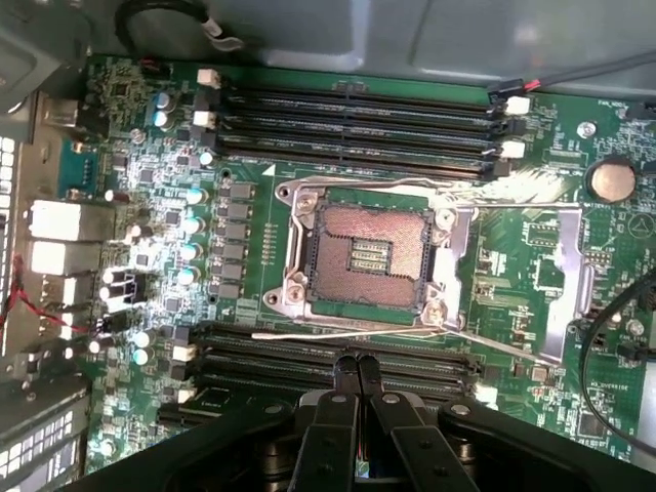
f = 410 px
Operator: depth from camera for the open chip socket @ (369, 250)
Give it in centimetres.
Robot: Somewhere near 20.5 cm.
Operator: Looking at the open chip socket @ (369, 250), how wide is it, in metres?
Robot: Best guess: 0.058 m.
